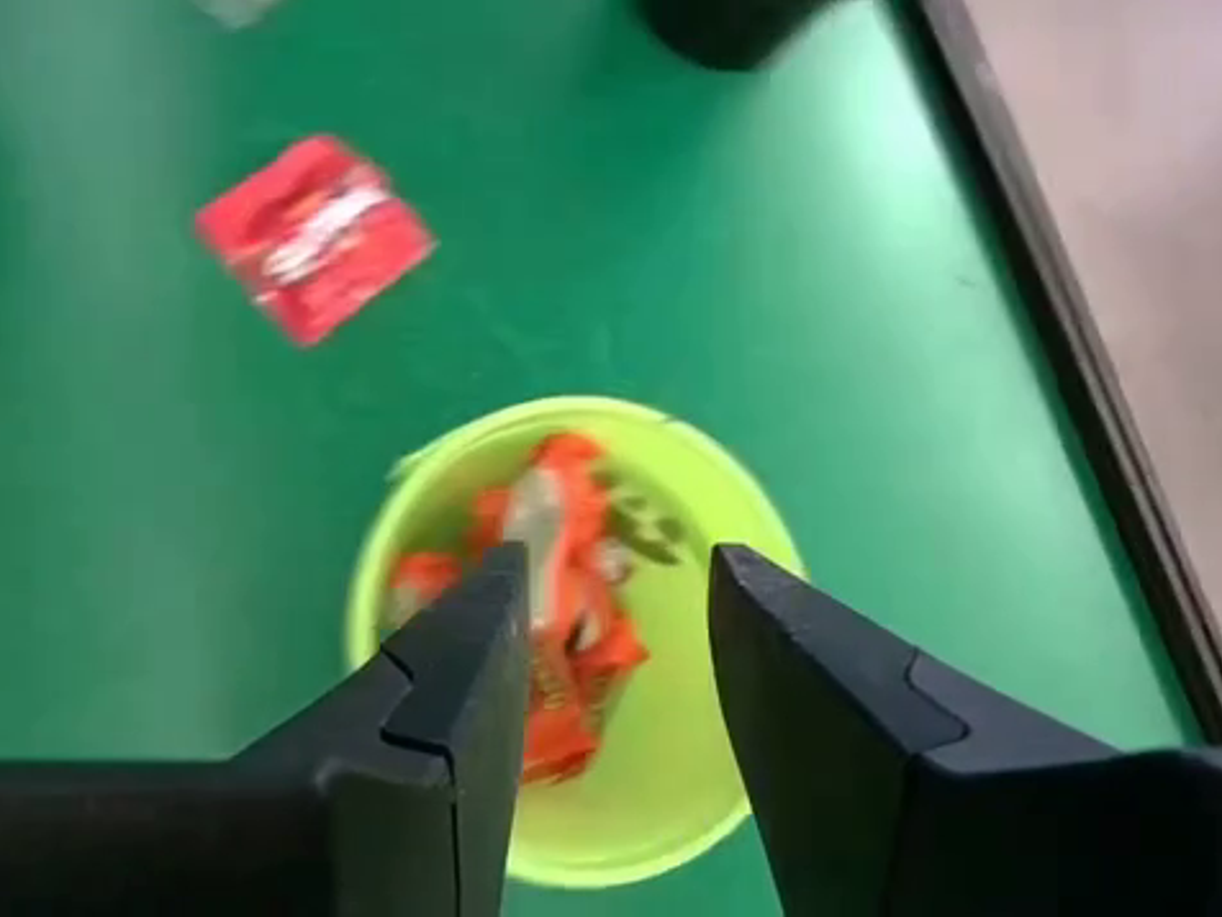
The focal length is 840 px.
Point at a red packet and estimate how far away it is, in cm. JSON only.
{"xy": [317, 237], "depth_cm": 37.2}
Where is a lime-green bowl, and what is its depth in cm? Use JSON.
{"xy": [612, 825], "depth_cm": 27.1}
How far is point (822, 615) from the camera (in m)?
0.084
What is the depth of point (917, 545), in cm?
43.2
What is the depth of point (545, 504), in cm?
28.9
